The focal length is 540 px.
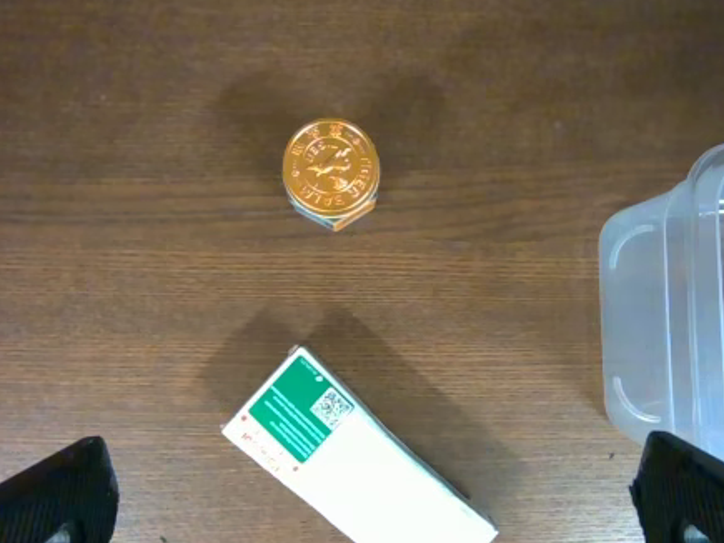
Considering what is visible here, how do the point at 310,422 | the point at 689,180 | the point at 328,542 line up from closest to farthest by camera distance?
the point at 689,180 → the point at 310,422 → the point at 328,542

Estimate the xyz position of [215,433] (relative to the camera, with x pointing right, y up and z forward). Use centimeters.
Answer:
(-7.1, -7.9, 26.4)

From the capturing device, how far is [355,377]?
26.5cm

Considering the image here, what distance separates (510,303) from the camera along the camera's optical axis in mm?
268

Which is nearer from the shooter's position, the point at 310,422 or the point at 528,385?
the point at 310,422

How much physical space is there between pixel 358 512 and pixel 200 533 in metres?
0.085

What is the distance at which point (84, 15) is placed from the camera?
0.275 meters

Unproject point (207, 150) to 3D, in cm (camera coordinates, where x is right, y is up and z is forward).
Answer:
(-7.7, 6.0, 27.1)

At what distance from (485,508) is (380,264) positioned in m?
0.131

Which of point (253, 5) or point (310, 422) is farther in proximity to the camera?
point (253, 5)

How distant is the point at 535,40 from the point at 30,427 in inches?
12.43

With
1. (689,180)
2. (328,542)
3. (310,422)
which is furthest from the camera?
(328,542)

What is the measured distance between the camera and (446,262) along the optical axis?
0.269 metres

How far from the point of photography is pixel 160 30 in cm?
27.5

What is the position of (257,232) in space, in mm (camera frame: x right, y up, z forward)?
(-52, 19, 269)

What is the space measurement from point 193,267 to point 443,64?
162 mm

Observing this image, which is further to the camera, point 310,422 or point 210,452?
point 210,452

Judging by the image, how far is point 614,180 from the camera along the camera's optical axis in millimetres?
272

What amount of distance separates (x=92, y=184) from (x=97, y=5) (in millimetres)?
91

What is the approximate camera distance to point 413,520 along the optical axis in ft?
0.759

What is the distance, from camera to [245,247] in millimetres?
269

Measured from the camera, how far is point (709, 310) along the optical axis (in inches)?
6.92

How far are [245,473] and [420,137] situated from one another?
0.612 feet
